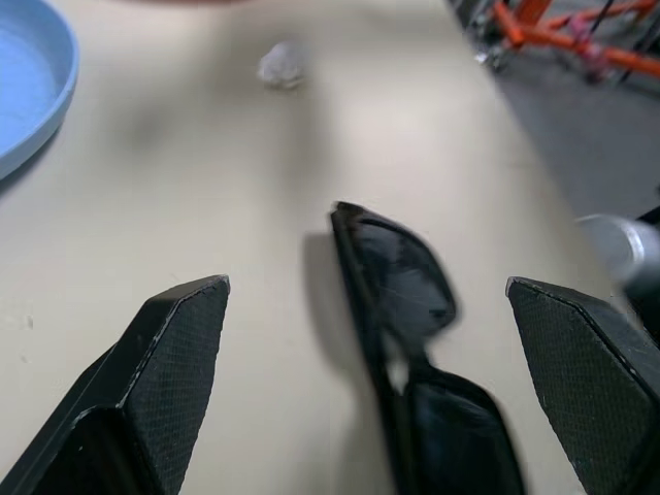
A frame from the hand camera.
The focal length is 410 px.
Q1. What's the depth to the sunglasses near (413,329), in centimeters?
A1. Around 14.9 centimeters.

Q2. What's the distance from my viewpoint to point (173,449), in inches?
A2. Roughly 2.7 inches.

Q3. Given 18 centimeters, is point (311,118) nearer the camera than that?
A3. no

